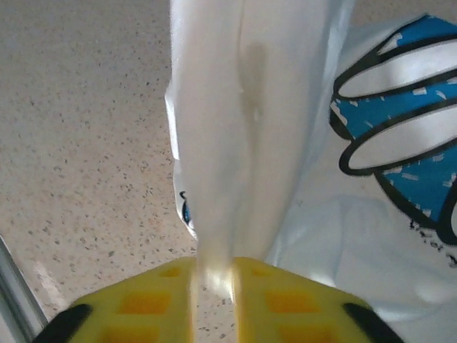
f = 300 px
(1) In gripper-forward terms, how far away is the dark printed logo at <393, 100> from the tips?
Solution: 0.127 meters
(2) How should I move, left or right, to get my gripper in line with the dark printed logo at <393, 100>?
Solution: right
